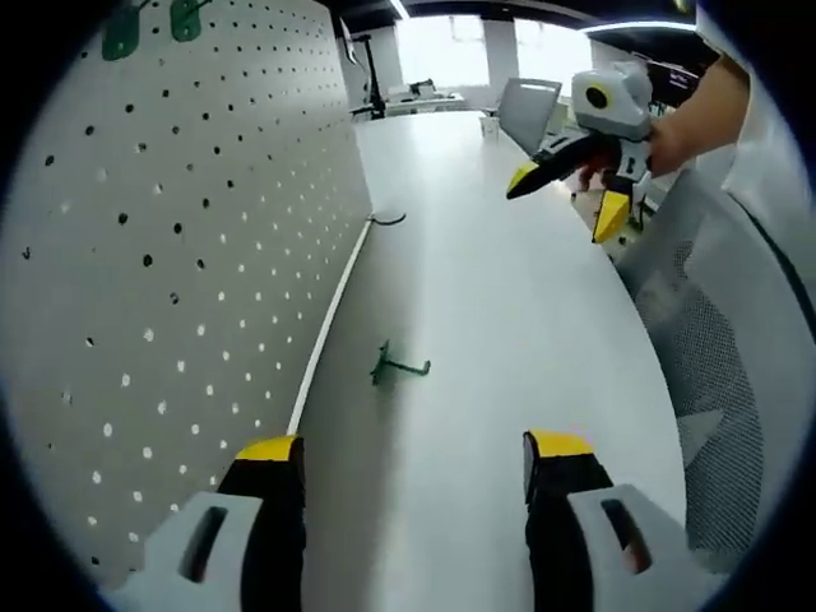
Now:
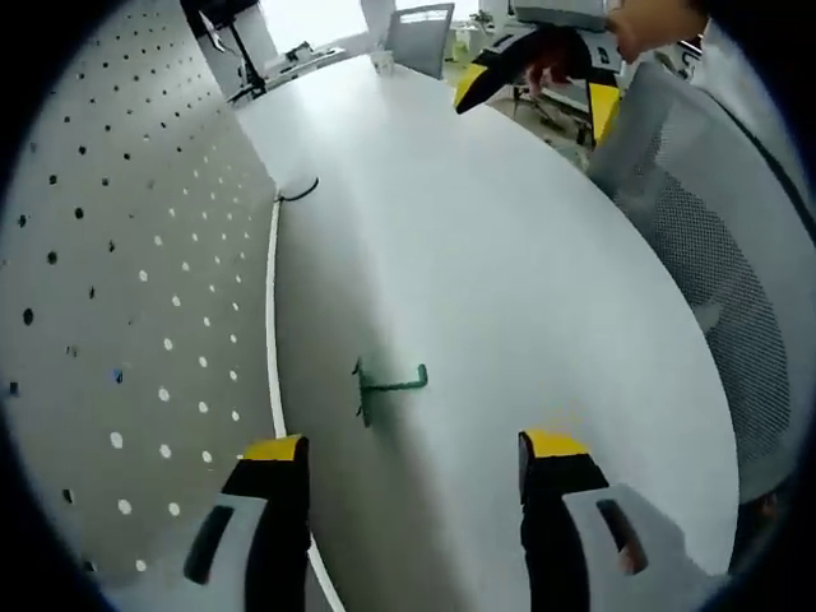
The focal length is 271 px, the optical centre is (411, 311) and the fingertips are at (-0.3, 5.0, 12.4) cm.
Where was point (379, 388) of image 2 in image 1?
[393, 364]
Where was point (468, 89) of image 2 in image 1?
[519, 181]
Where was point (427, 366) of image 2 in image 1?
[432, 363]
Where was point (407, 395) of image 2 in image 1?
[411, 376]
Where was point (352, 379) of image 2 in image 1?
[378, 351]
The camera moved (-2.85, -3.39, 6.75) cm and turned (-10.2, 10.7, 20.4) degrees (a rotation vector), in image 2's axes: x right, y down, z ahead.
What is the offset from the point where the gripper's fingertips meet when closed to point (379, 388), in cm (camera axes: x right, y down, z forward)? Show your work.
In image 1: (393, 364)
Lens distortion: small
Corrected for the turn = (393, 364) rotated by (10.2, -10.7, -20.4) degrees = (354, 329)
Shift in y = 329 − 388 = -59 px
Pixels from centre = 329 − 311 = 18 px
Depth = (focal length × move down − pixels from centre × move ahead) / shift = (271 × (-3.39) − 18 × 6.75) / (-59) = (-918.69 − 121.5) / (-59) = -1040.19 / (-59) = 17.6 cm
Right of the camera ≈ -2.2 cm
Down from the camera ≈ 5.1 cm
Offset = (right, down, depth) − fingertips = (-2.2, 5.1, 17.6) − (-0.3, 5.0, 12.4) = (-1.9, 0.1, 5.2) cm
Between the fingers? no
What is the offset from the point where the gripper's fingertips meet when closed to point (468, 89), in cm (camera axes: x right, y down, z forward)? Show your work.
In image 1: (519, 181)
Lens distortion: significant, but it mostly cancels in the depth
Corrected for the turn = (519, 181) rotated by (10.2, -10.7, -20.4) degrees = (410, 99)
Shift in x = 410 − 468 = -58 px
Pixels from centre = 410 − 411 = -1 px
Depth = (focal length × move right − pixels from centre × move ahead) / shift = (271 × (-2.85) − (-1) × 6.75) / (-58) = (-772.35 − (-6.75)) / (-58) = -765.6 / (-58) = 13.2 cm
Right of the camera ≈ 3.8 cm
Down from the camera ≈ -14.8 cm
Offset = (right, down, depth) − fingertips = (3.8, -14.8, 13.2) − (-0.3, 5.0, 12.4) = (4.1, -19.8, 0.8) cm
Between the fingers? no
